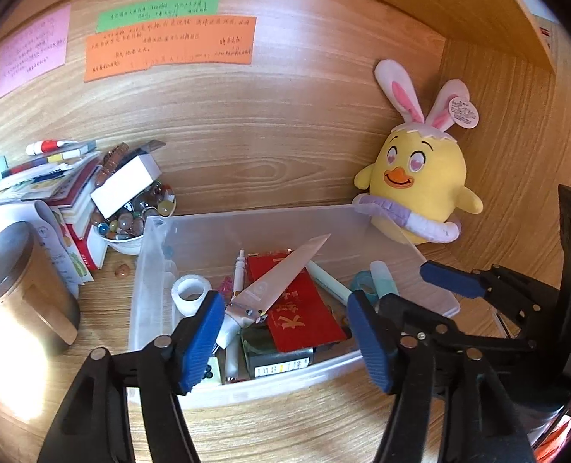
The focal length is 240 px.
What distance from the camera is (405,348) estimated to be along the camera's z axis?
0.225 ft

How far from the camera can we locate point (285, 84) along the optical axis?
0.855 ft

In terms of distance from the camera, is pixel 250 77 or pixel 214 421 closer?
pixel 214 421

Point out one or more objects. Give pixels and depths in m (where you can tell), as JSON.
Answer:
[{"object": "clear bin", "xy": [248, 232]}, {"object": "pink tube", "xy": [275, 282], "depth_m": 0.203}]

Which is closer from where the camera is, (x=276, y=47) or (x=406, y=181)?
(x=276, y=47)

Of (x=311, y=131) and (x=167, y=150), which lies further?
(x=311, y=131)

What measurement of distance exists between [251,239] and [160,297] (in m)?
0.111

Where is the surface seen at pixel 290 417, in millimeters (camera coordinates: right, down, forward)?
(4, 151, 150)

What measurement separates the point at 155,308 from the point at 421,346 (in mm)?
187

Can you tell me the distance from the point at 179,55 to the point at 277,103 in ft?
0.459

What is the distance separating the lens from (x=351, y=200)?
423mm

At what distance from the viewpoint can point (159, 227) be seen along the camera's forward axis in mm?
202

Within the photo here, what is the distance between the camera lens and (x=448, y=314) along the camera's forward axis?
15.8 centimetres

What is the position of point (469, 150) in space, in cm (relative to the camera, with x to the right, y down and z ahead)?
(28.8, -12.9, 27.4)

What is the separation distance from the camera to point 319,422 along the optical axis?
14.8cm

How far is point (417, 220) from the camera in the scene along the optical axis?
0.256 metres

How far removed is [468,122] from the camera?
0.803 ft

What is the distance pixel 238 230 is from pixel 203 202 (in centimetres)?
12.4
